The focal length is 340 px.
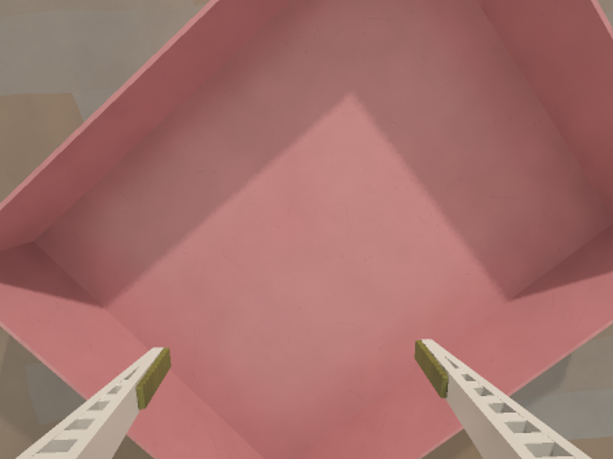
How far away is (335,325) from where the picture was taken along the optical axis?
0.230 metres

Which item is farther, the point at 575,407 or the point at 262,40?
the point at 575,407

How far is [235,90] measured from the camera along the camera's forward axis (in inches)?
7.89

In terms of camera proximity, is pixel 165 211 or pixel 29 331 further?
pixel 165 211

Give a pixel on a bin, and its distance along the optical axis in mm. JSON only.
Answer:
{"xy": [333, 221], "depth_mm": 217}

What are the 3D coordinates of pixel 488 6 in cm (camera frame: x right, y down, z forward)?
(10.1, -12.5, 19.3)

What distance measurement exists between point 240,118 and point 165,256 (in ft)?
0.324

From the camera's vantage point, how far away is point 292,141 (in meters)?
0.207

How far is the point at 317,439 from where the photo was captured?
24.6 cm

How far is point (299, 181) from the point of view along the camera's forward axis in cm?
21.1

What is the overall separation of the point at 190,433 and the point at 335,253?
144mm

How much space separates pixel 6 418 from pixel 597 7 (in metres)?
0.416

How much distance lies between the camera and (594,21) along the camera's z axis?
15.0 centimetres

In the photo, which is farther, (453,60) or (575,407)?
(575,407)

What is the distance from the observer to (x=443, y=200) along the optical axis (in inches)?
8.57

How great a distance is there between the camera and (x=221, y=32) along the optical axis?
0.164 m

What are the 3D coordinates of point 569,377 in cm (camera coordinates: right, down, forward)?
(19.5, 11.0, 25.0)

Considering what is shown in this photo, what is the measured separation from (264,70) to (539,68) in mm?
155
